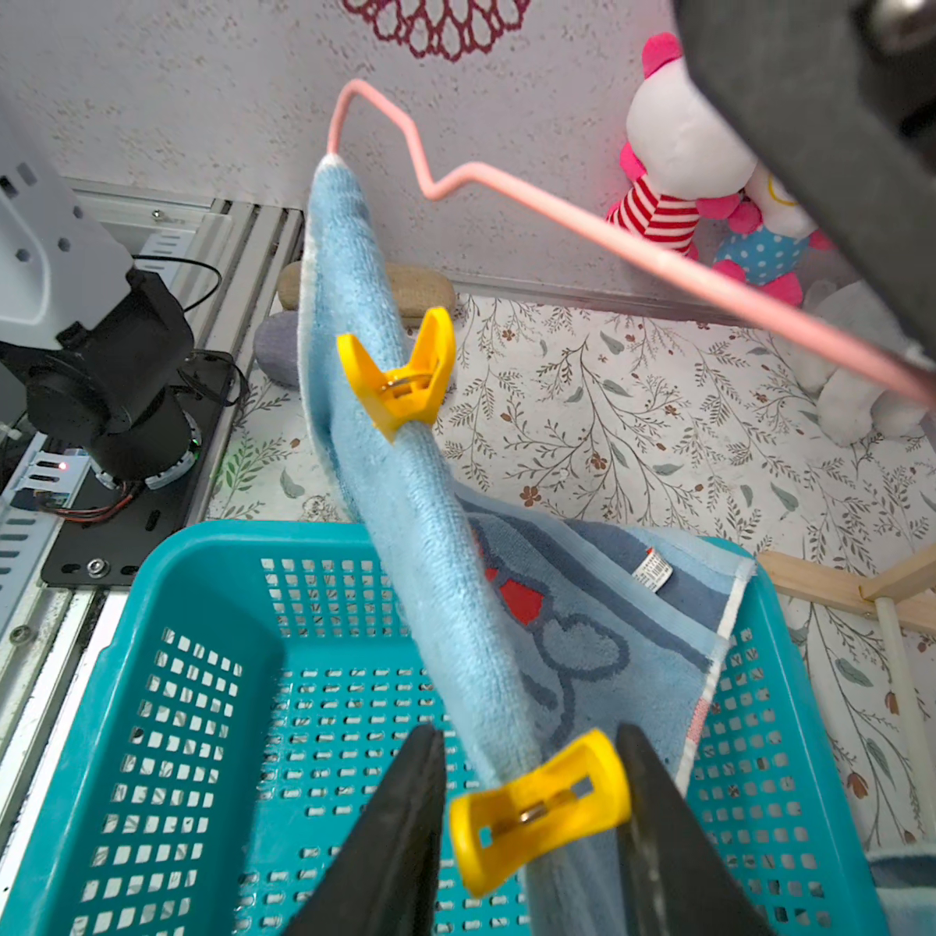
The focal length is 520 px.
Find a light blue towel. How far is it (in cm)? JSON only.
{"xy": [555, 651], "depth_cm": 33.8}
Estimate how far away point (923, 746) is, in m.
0.383
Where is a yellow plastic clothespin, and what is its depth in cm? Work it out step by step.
Pixel: (415, 395)
Endpoints: (354, 391), (452, 363)
Size in pixels = sqrt((452 - 354)^2 + (391 - 363)^2) = 102 px
Actual size: about 2.4 cm
Depth = focal length * actual size / size in pixels = 520 * 2.4 / 102 = 12.2 cm
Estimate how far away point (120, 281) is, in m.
0.278
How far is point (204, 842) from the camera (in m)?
0.272
